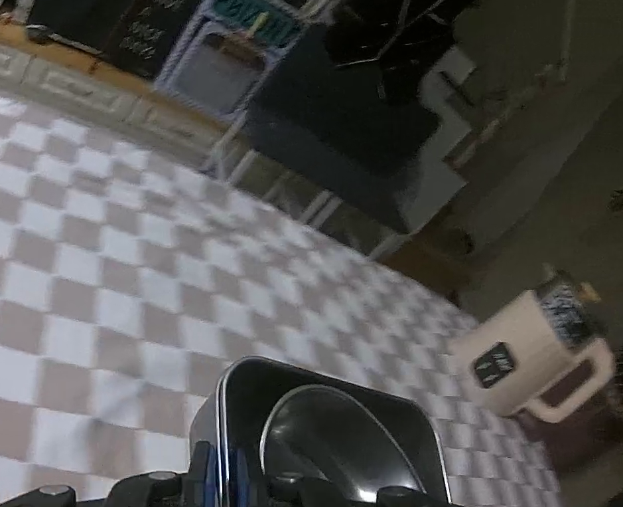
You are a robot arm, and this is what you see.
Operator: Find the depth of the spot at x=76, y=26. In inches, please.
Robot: That's 66.1 inches.
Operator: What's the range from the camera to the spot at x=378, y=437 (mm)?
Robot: Close to 201 millimeters.
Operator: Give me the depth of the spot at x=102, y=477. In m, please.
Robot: It's 0.260 meters away.
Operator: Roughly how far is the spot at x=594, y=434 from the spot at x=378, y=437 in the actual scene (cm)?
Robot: I get 237.2 centimeters.
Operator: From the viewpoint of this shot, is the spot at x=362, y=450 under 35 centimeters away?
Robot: yes
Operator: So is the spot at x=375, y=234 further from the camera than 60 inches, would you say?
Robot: yes
